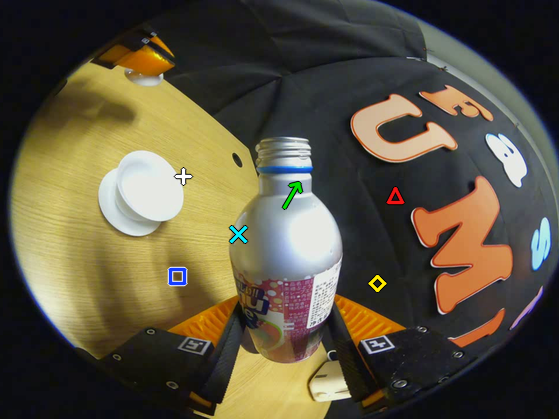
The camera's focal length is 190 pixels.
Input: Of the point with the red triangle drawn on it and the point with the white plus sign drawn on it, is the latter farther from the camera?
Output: Nope.
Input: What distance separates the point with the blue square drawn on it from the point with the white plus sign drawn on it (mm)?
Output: 220
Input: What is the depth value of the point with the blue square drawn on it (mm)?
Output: 220
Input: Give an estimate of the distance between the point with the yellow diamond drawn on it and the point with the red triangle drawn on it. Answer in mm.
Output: 275
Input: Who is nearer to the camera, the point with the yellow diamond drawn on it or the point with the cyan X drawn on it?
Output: point with the cyan X drawn on it
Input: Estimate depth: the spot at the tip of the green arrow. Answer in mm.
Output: 89
